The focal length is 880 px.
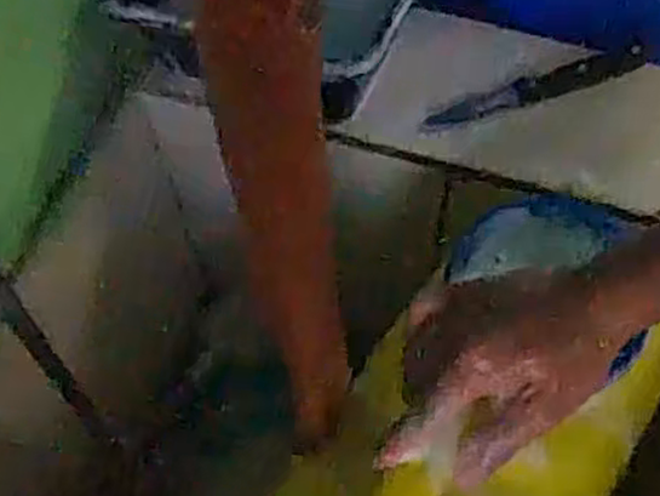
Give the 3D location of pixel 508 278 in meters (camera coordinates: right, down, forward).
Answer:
(0.100, 0.017, 0.494)

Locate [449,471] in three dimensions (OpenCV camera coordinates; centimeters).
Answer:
(6.3, 11.6, 45.7)

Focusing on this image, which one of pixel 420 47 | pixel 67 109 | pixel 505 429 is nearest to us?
pixel 505 429

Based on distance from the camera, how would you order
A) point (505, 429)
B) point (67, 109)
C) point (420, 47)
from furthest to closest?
point (420, 47)
point (67, 109)
point (505, 429)

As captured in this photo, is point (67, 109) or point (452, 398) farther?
point (67, 109)

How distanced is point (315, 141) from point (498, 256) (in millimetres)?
180

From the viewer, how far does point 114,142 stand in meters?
0.604

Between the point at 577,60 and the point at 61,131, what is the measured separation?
377 mm

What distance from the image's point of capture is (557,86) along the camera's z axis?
0.650 m

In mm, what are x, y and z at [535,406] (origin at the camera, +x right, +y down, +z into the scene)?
(106, 82, 450)

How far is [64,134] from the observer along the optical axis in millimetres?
591

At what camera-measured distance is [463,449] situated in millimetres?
458

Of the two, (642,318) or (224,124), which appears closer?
(642,318)

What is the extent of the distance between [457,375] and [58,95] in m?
0.318

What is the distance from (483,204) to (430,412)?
211 millimetres

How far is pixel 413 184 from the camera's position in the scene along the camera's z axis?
0.635 metres

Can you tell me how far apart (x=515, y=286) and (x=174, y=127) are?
10.38 inches

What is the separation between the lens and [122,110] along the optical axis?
0.597 meters

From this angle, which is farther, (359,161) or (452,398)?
(359,161)

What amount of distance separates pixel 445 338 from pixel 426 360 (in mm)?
16

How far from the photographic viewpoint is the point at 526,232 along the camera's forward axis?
0.517m

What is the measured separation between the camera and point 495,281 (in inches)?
19.46

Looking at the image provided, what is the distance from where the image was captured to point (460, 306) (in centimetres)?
49.3
